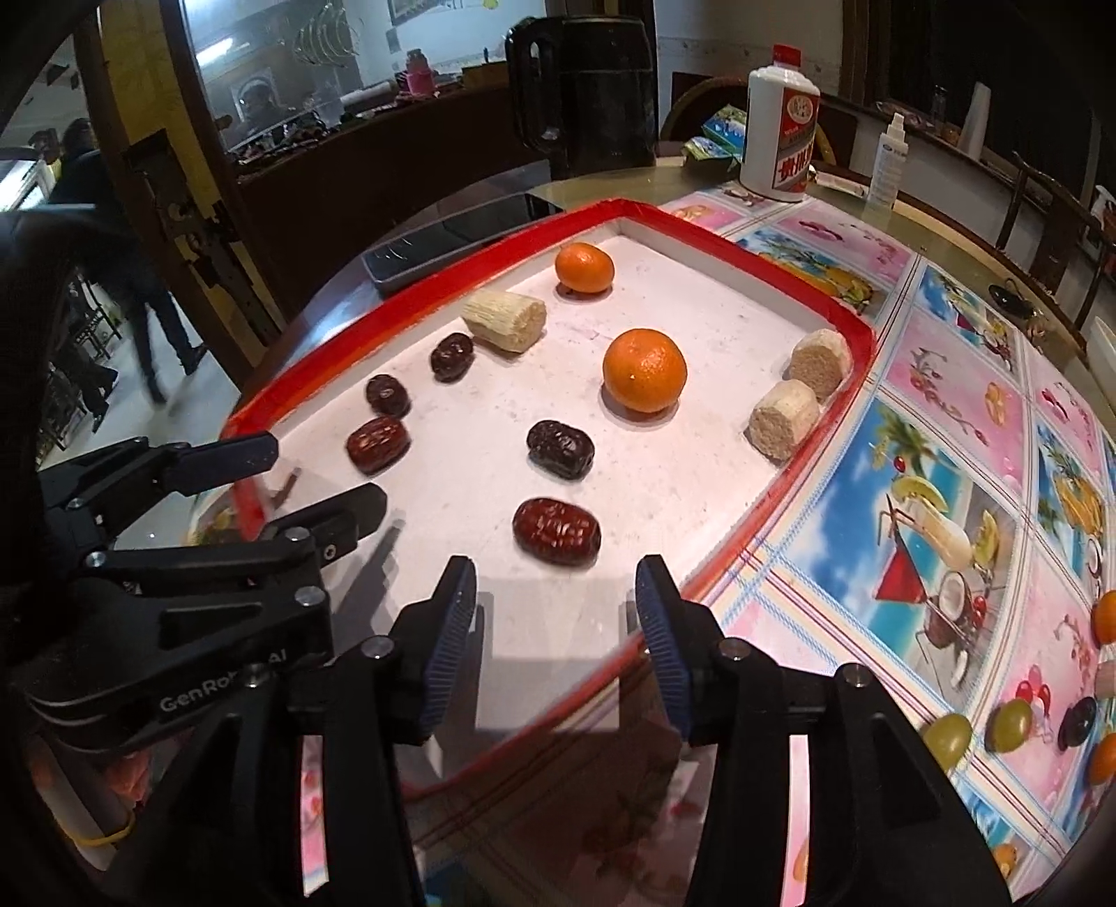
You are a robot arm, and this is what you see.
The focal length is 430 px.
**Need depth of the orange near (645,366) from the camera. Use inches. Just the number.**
7

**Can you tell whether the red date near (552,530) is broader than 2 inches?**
nope

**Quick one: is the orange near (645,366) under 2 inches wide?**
yep

